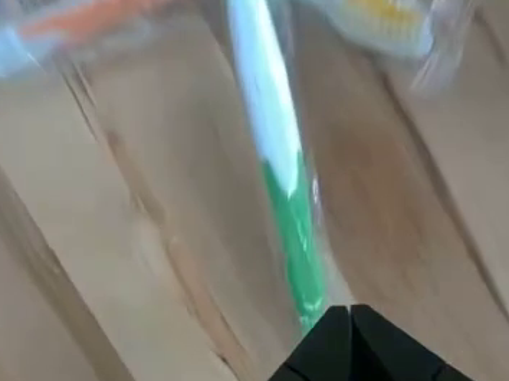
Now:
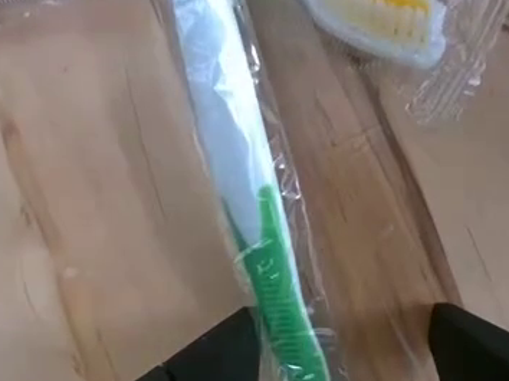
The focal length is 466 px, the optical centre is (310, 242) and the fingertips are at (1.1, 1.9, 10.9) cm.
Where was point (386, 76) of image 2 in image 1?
[394, 67]
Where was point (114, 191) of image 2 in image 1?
[200, 174]
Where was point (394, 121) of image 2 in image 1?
[402, 100]
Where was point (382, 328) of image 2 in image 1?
[410, 250]
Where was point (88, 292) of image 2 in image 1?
[191, 254]
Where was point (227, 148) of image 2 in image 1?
[270, 123]
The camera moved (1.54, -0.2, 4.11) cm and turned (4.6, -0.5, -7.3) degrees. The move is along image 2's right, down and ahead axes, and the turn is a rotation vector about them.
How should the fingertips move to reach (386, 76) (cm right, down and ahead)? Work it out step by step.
Same point in image 1: (394, 67)
Lens distortion: small
Corrected for the turn = (394, 67) rotated by (-4.6, 0.5, 7.3) degrees = (415, 120)
Disparity in y = 120 − 76 = 44 px
Pixels from centre = 120 − 242 = -122 px
Depth = (focal length × move down − pixels from centre × move ahead) ÷ disparity = (466 × (-0.2) − (-122) × 4.11) ÷ 44 = (-93.2 − (-501.42)) ÷ 44 = 408.22 ÷ 44 = 9.3 cm
Right of the camera = (x − centre x) × depth ÷ focal length = (386 − 310) × 9.3 ÷ 466 = 1.5 cm
Down from the camera = (y − centre y) × depth ÷ focal length = (76 − 242) × 9.3 ÷ 466 = -3.3 cm
From the fingertips = (right, down, depth) − fingertips = (1.5, -3.3, 9.3) − (1.1, 1.9, 10.9) = (0.4, -5.2, -1.6) cm
Between the fingers? no
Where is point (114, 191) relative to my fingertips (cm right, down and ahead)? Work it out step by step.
Same point in image 1: (200, 174)
Lens distortion: small
Corrected for the turn = (200, 174) rotated by (-4.6, 0.5, 7.3) degrees = (212, 199)
Disparity in x = 212 − 114 = 98 px
Pixels from centre = 212 − 310 = -98 px
Depth = (focal length × move right − pixels from centre × move ahead) ÷ disparity = (466 × 1.54 − (-98) × 4.11) ÷ 98 = (717.64 − (-402.78)) ÷ 98 = 1120.42 ÷ 98 = 11.4 cm
Right of the camera = (x − centre x) × depth ÷ focal length = (114 − 310) × 11.4 ÷ 466 = -4.8 cm
Down from the camera = (y − centre y) × depth ÷ focal length = (191 − 242) × 11.4 ÷ 466 = -1.2 cm
From the fingertips = (right, down, depth) − fingertips = (-4.8, -1.2, 11.4) − (1.1, 1.9, 10.9) = (-5.9, -3.1, 0.5) cm
Between the fingers? no
